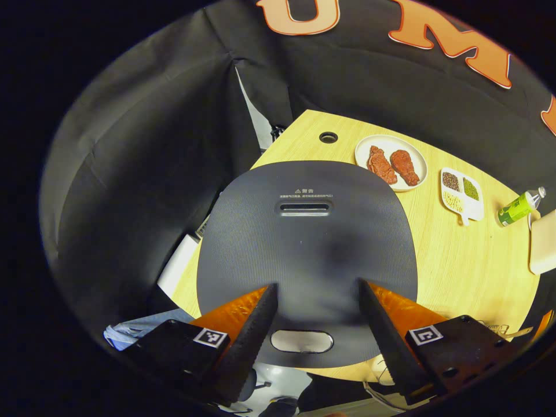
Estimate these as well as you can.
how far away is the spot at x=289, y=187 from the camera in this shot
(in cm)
~20.8 cm.
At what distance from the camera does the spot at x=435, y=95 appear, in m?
~0.266 m.
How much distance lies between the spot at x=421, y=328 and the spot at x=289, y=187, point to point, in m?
~0.192 m.
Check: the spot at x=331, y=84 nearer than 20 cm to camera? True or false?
False.
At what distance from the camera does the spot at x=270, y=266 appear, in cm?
~16.9 cm.
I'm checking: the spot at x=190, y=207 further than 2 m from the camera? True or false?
False.
